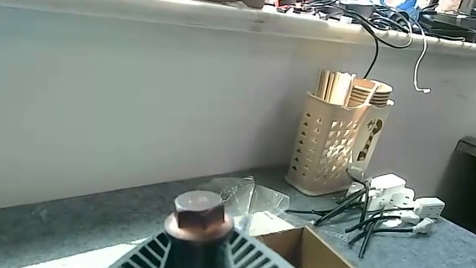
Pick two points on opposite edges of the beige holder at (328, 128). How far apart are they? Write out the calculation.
Actual size ≈ 15.5 cm
Edges: (312, 195), (336, 104)
Size in pixels = √((336 - 312)² + (195 - 104)²) = 94 px
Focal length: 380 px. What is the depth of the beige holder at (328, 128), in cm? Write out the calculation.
Depth = focal length · actual size / size in pixels = 380 · 15.5 / 94 = 62.7 cm
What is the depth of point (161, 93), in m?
0.523
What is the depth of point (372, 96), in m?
0.604
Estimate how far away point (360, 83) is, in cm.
63.0
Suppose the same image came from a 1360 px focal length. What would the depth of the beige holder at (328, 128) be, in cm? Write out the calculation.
Depth = focal length · actual size / size in pixels = 1360 · 15.5 / 94 = 224.3 cm
